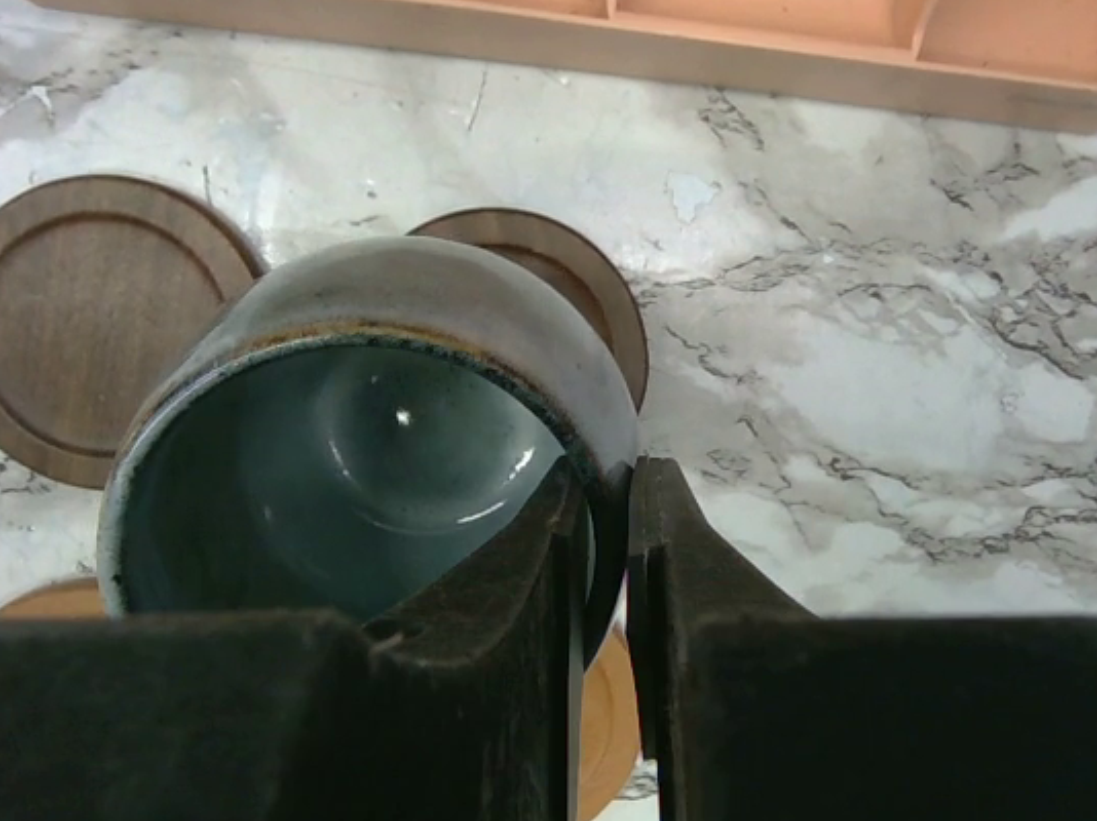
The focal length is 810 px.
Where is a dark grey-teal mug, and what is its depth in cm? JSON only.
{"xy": [374, 409], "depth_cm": 17.5}
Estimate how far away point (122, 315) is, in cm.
22.7
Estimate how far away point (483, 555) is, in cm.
9.6
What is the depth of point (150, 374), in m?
0.229
